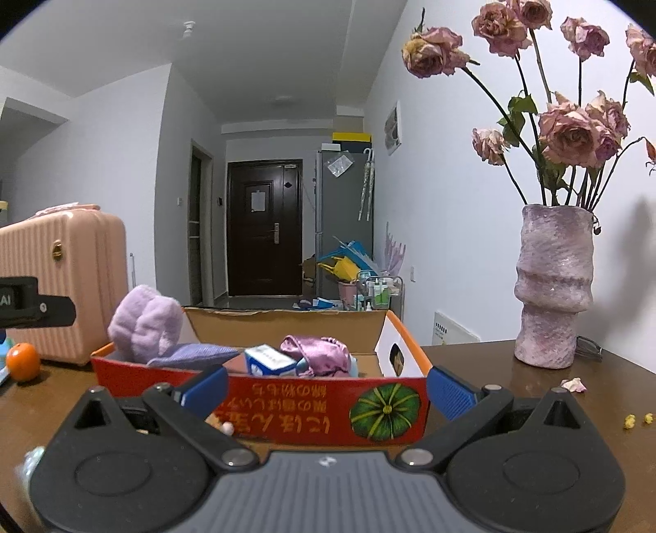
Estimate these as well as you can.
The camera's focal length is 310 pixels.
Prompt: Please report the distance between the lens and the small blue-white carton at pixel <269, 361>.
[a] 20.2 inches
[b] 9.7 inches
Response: b

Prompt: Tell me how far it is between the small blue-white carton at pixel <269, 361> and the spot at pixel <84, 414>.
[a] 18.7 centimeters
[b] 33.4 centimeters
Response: a

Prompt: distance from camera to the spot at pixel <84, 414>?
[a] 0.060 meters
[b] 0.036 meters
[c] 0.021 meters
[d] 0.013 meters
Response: a

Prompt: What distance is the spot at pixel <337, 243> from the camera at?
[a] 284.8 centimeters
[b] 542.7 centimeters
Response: a

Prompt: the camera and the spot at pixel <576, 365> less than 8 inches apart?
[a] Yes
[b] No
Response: b

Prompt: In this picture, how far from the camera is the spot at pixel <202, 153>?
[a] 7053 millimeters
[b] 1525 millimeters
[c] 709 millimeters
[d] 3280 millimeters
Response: d

